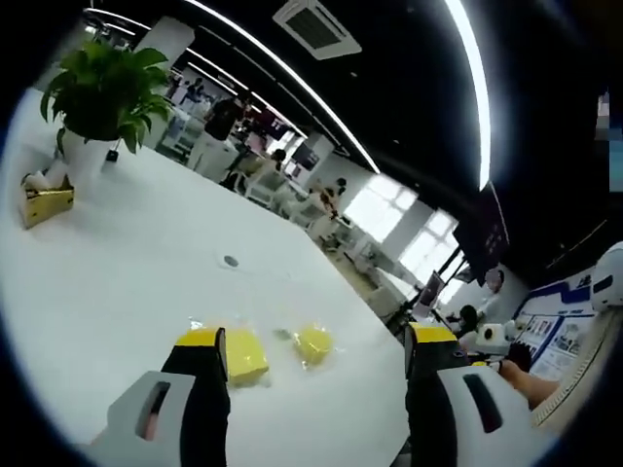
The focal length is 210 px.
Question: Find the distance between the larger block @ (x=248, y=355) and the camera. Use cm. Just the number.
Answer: 25.0

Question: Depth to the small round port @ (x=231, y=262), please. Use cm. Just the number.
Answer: 49.8

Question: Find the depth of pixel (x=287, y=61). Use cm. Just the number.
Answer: 286.9

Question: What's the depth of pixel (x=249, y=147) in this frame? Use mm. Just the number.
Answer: 2956

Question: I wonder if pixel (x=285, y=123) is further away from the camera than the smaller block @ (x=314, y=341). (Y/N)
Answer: Y

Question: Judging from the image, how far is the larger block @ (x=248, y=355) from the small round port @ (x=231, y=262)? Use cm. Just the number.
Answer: 29.4

